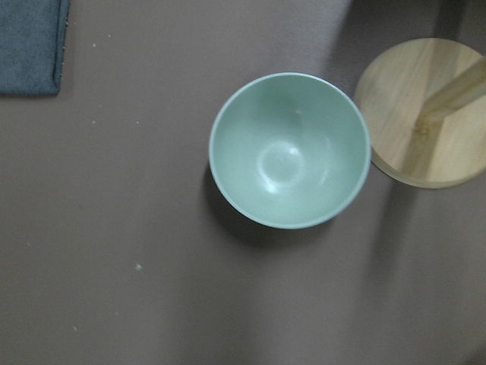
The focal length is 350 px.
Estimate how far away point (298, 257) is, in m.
0.336
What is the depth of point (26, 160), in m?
0.363
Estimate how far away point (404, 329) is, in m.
0.323
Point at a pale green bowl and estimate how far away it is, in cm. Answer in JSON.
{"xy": [289, 142], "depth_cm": 34.2}
